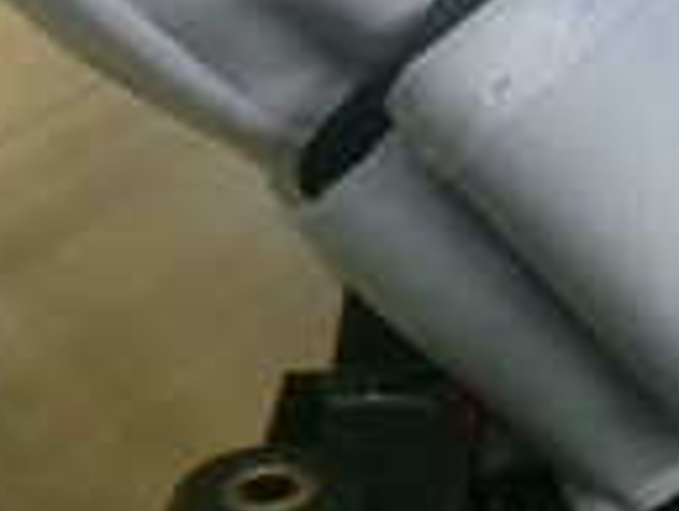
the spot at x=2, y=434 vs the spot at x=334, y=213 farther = spot at x=2, y=434
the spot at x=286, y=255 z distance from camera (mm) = 260
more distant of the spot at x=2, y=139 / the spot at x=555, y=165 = spot at x=2, y=139
